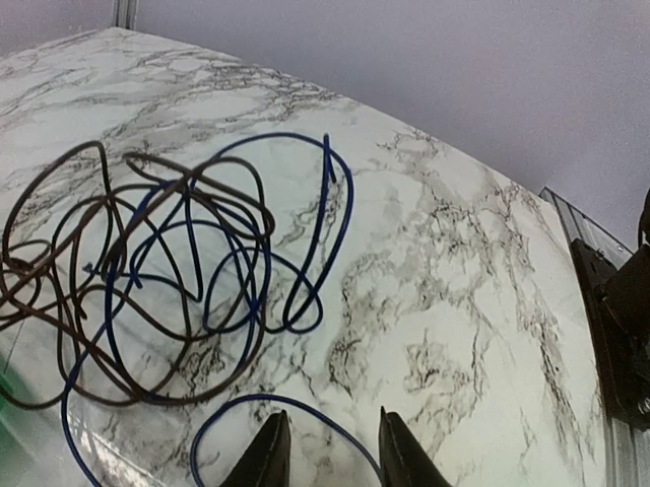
Question: Could you estimate how far the surface at (555, 302) is from the camera in m? A rough figure will do.
Answer: about 0.20 m

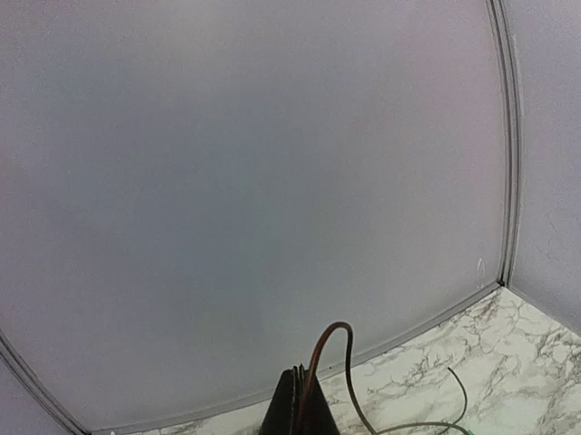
Question: Could you estimate how far the surface at (398, 129) is from the camera in m? A rough figure will do.
Answer: about 0.50 m

